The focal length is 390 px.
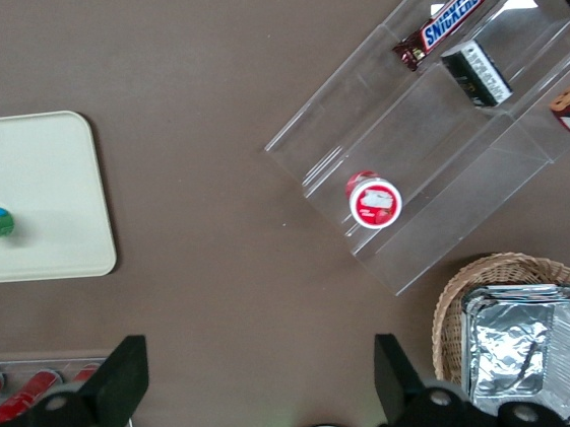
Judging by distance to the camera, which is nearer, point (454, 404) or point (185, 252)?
point (454, 404)

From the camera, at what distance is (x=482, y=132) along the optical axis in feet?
1.388

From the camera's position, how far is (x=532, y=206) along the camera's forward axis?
580 millimetres

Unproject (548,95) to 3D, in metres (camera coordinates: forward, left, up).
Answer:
(0.406, -0.278, 0.125)

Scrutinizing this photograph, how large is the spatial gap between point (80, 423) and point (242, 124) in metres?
0.521

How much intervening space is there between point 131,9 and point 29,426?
0.588m

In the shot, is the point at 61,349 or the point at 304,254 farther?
the point at 61,349

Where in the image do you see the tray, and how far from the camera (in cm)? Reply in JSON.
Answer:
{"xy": [27, 162], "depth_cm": 60.9}

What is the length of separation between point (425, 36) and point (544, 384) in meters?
0.539

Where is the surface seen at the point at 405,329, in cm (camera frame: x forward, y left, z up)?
(64.3, -19.8, -19.0)

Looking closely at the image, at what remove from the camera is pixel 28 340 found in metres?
0.691

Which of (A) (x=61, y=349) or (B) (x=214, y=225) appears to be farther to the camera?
(A) (x=61, y=349)

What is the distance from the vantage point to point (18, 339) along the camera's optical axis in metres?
0.692

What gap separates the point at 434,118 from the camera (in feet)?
1.601

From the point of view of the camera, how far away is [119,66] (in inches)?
22.25

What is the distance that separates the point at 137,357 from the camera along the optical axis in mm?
133

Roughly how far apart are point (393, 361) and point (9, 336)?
793mm

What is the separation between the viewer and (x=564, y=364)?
0.579 meters
